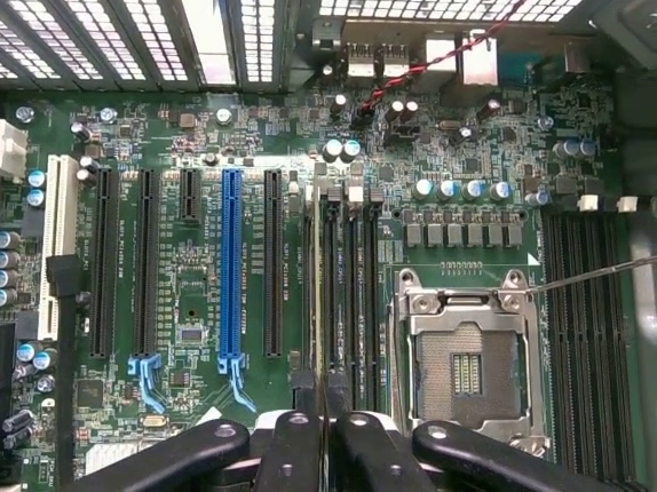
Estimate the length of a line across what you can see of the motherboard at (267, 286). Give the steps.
True span ≈ 26.2 cm
Edge pixels: (16, 291), (541, 282)
Span in pixels = √((541 − 16)² + (291 − 282)²) = 525 px
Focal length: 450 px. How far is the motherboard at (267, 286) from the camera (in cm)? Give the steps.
Distance = focal length × true span ÷ span in pixels = 450 × 26.2 ÷ 525 = 22.5 cm
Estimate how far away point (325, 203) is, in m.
0.22
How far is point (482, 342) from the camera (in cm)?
22.2
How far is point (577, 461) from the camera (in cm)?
21.8
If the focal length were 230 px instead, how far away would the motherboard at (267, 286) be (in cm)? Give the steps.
Distance = focal length × true span ÷ span in pixels = 230 × 26.2 ÷ 525 = 11.5 cm
